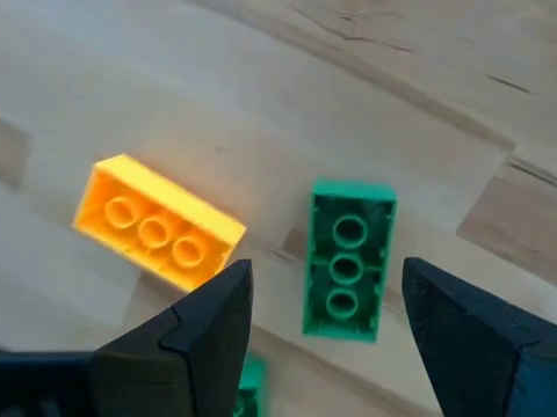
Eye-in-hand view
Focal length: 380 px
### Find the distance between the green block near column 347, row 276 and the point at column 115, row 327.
about 13 cm

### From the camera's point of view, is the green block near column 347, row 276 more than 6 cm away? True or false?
true

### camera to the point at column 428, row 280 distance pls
about 9 cm

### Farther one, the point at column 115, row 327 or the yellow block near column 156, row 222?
the point at column 115, row 327

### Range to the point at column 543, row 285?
about 16 cm

